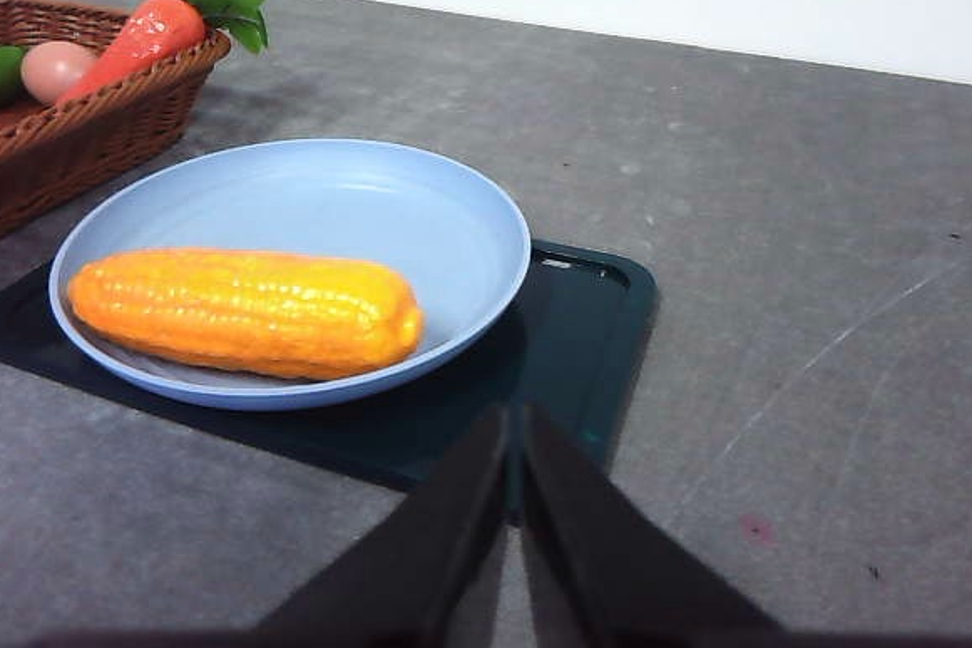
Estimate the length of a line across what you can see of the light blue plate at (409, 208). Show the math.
Physical size: about 19.1 cm
Opposite edges: (51, 298), (529, 250)
Apparent size = sqrt((529 - 51)^2 + (298 - 250)^2) = 480 px
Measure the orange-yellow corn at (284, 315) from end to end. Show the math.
Physical size: about 13.4 cm
Opposite edges: (67, 295), (421, 328)
Apparent size = sqrt((421 - 67)^2 + (328 - 295)^2) = 356 px
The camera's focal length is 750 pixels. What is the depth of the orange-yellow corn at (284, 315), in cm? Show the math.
Depth = focal length * physical size / apparent size = 750 * 13.4 / 356 = 28.2 cm
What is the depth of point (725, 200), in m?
0.452
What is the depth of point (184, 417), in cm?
28.2
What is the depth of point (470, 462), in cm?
9.7
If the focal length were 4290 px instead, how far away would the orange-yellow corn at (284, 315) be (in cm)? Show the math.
Depth = focal length * physical size / apparent size = 4290 * 13.4 / 356 = 161.5 cm
